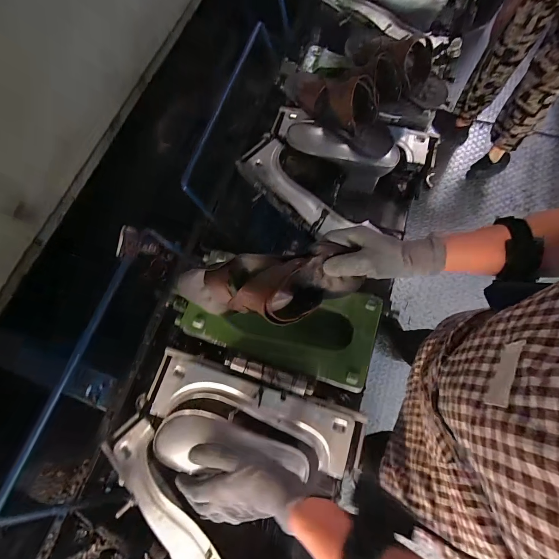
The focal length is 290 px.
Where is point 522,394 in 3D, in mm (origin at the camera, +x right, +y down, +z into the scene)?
(187, 88, 224)

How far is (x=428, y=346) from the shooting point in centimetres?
59.2

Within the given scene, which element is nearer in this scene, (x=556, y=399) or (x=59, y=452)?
(x=556, y=399)

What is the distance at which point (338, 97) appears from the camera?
61.1 cm

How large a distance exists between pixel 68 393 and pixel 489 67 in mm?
2046

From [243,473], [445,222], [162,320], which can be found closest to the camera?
[243,473]

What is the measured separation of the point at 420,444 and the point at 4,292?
1095 mm

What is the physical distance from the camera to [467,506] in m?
0.358

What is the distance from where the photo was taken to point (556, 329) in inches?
9.20

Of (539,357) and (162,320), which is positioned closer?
(539,357)

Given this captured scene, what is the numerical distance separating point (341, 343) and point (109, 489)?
0.571 meters

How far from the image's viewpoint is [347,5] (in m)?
0.825

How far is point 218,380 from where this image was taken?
49.4cm

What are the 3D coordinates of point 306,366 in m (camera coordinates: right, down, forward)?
(0.048, 0.153, 0.517)

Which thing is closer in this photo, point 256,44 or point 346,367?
point 346,367

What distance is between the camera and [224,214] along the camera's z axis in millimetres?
800

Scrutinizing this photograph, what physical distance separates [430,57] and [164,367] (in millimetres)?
975

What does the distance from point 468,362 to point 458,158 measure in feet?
5.993

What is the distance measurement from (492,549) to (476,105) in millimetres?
1872

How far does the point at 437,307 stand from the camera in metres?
1.355

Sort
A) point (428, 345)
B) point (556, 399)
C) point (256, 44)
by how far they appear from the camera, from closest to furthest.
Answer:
point (556, 399), point (428, 345), point (256, 44)

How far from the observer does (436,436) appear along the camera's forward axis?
42.2 cm

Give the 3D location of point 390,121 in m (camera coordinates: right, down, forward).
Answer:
(0.251, -0.357, 0.659)
